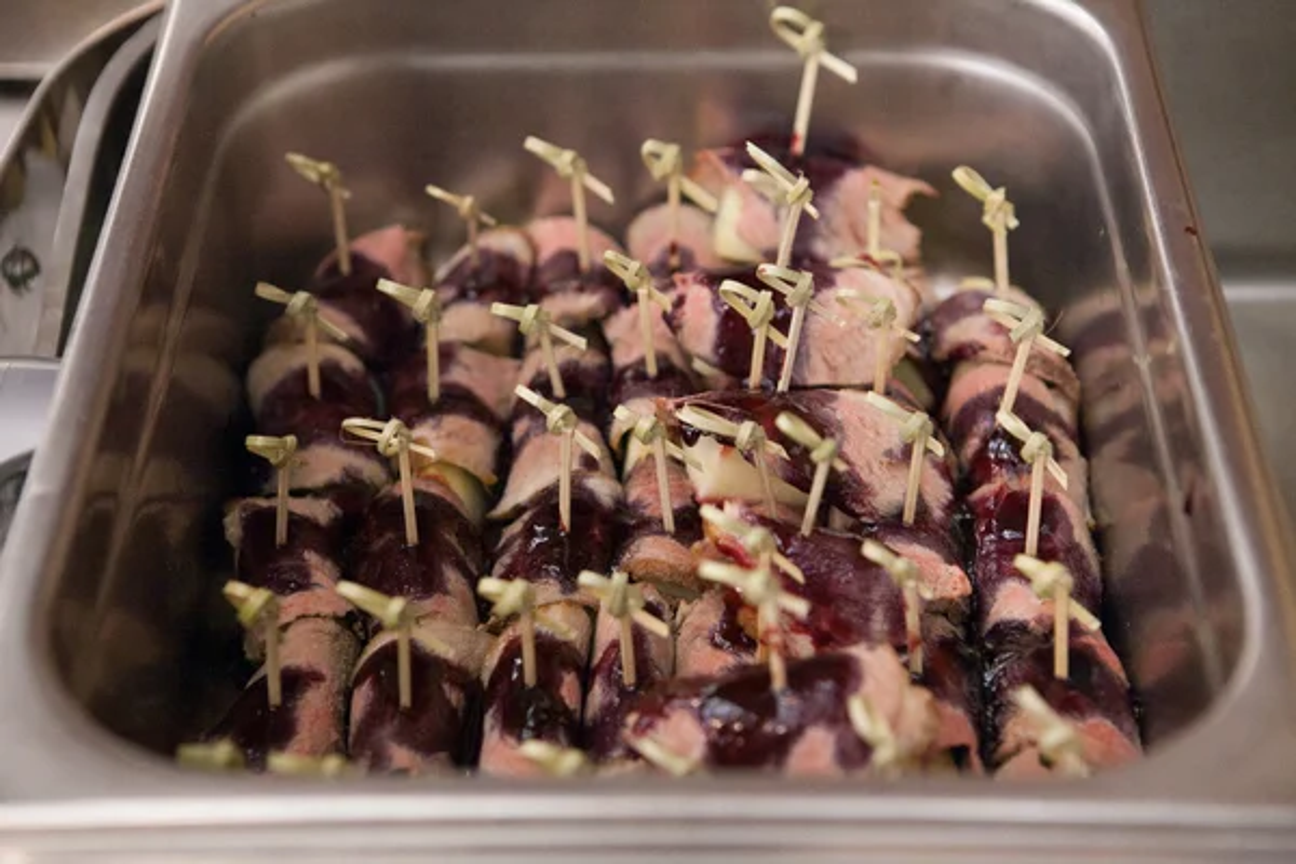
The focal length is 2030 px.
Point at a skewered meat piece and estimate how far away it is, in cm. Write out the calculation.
Position in the image: (787, 716)
Edges: (627, 726), (934, 705)
Apparent size = √((934 − 627)² + (726 − 705)²) = 308 px
Actual size ≈ 7.4 cm
Depth = focal length × actual size / apparent size = 2030 × 7.4 / 308 = 48.8 cm
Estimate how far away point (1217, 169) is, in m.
0.747
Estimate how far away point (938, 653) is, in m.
0.547
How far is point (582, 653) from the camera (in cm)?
55.6
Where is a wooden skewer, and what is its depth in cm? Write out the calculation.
Position in the image: (1037, 467)
Edges: (1016, 415), (1037, 554)
Apparent size = √((1037 − 1016)² + (554 − 415)²) = 141 px
Actual size ≈ 3.8 cm
Depth = focal length × actual size / apparent size = 2030 × 3.8 / 141 = 54.7 cm
